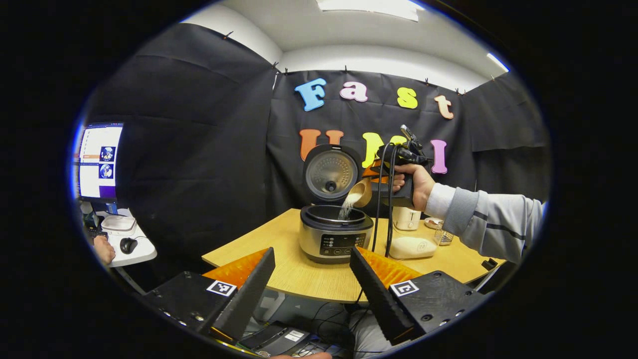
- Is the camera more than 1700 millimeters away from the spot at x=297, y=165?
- No.
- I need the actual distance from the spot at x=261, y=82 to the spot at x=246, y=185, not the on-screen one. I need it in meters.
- 0.963 meters.
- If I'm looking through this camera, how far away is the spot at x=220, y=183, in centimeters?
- 84.8 centimeters.
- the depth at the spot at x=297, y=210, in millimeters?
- 1058 millimeters.
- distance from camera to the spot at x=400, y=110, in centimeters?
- 100.5 centimeters.
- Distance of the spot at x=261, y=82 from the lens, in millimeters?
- 1015 millimeters.
